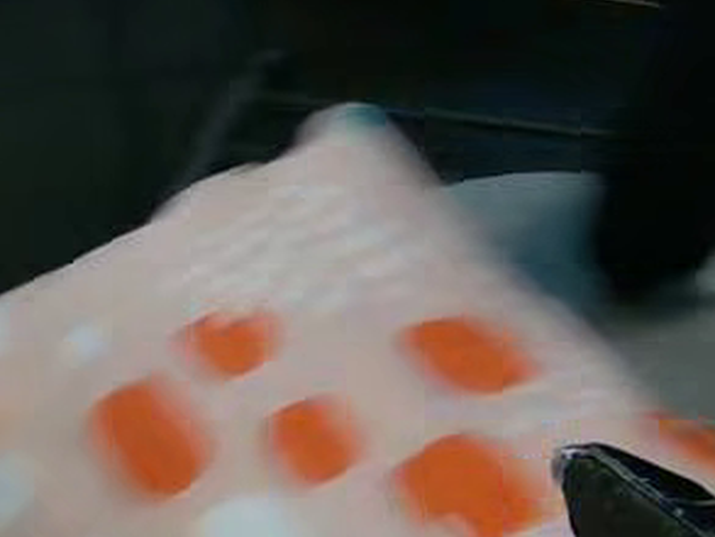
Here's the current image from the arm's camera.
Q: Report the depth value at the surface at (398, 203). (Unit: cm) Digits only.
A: 55.3
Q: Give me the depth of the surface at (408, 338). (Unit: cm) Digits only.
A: 46.9
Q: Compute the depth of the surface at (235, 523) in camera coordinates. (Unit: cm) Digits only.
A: 40.2
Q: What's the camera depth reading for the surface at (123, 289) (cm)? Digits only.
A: 52.0
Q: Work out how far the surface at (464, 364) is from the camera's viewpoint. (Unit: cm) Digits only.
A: 45.4
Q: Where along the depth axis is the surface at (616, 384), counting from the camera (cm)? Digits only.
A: 45.4
